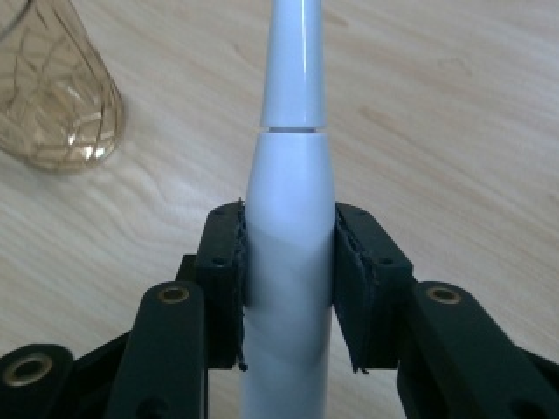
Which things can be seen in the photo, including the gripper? A white object that looks like an electric toothbrush, an amber patterned glass and a black gripper are in view.
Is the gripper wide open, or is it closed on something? Closed on an object
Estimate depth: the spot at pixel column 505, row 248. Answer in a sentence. The spot at pixel column 505, row 248 sits about 21.6cm away.
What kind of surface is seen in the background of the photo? It is a light-coloured surface with a wood-grain pattern.
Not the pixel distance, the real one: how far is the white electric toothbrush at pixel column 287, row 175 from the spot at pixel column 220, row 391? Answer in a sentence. The distance is about 14.4cm.
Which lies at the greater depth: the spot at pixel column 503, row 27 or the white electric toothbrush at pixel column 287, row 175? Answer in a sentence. My answer is the spot at pixel column 503, row 27.
